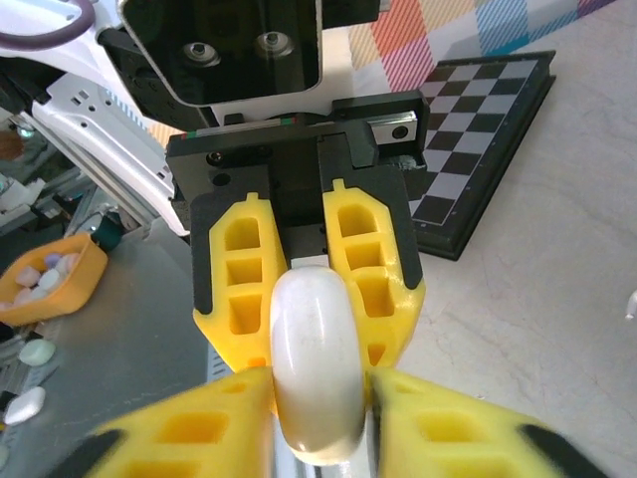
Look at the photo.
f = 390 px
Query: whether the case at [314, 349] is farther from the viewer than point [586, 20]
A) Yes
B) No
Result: B)
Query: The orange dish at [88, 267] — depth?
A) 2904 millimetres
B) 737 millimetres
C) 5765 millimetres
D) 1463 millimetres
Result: B)
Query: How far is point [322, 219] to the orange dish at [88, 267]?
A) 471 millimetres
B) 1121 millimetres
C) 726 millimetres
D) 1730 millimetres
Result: C)
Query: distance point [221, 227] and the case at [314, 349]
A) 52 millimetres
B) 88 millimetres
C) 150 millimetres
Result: A)
